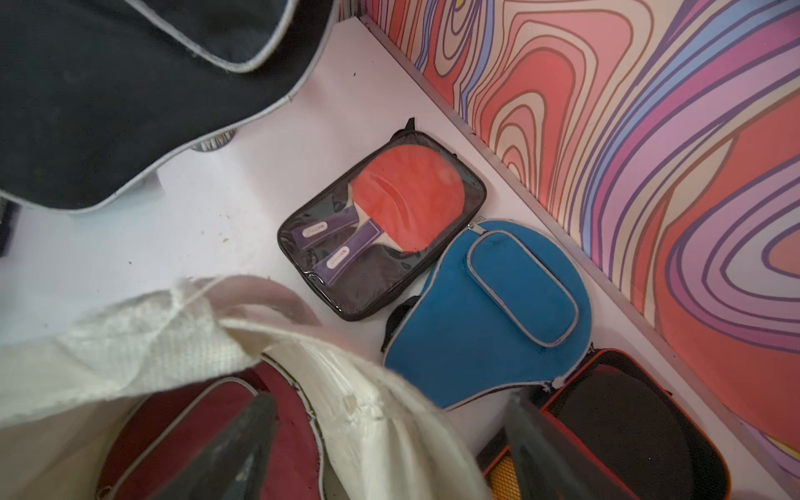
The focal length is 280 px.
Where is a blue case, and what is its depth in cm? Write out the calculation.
Pixel: (496, 328)
Opposite edges: (449, 409), (551, 242)
Apparent size = sqrt((551 - 449)**2 + (409 - 242)**2) = 196 px
Actual size ~ 24.8 cm
Depth = focal length * actual size / apparent size = 280 * 24.8 / 196 = 35.4 cm
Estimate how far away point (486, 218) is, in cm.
43.4
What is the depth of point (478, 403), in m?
0.344
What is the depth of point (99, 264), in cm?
37.4
